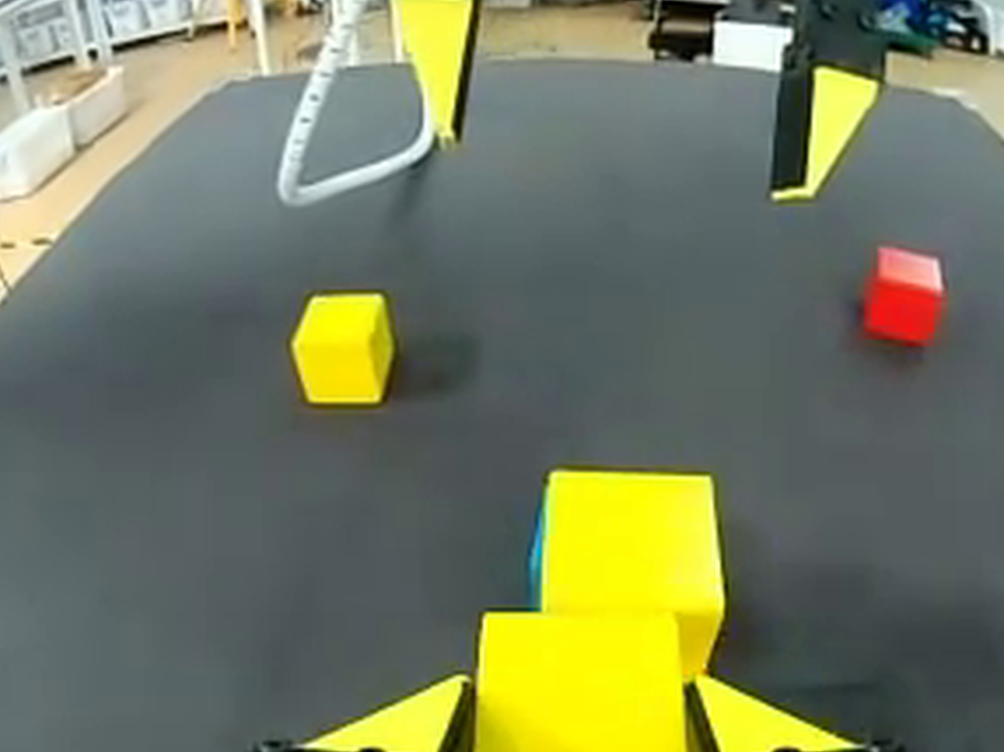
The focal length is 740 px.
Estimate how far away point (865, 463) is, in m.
0.26
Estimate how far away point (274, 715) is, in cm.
18.2
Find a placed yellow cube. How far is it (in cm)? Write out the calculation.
Location: (627, 533)
Edge pixels: (540, 569), (722, 577)
Span in pixels = √((722 − 540)² + (577 − 569)²) = 182 px
Real span ≈ 3.0 cm
Depth = focal length × real span / span in pixels = 740 × 3.0 / 182 = 12.2 cm
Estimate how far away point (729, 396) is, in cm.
28.1
